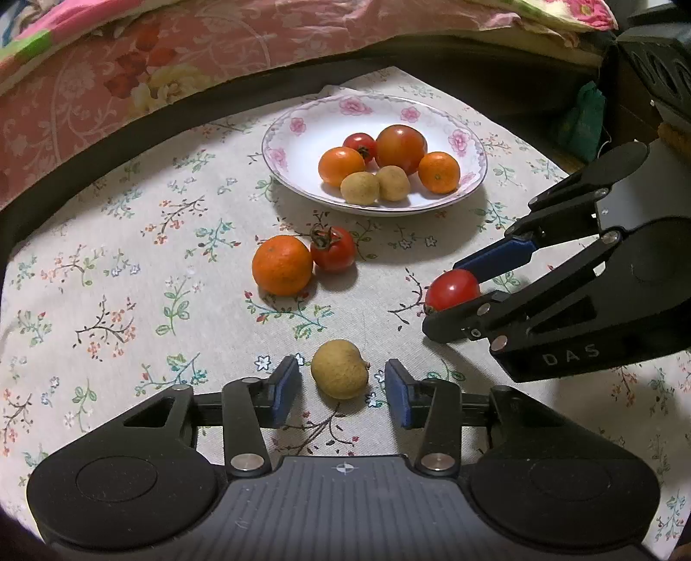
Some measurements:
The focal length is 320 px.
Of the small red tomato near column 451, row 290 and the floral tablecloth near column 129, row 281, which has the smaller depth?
small red tomato
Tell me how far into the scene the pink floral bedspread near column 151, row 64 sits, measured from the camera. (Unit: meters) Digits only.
0.216
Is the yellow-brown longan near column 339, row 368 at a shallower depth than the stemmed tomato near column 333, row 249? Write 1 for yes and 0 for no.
1
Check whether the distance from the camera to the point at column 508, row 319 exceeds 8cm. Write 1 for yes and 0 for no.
1
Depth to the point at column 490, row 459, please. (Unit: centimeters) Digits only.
5.8
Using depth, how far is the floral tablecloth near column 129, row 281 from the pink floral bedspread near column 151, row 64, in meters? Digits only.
0.221
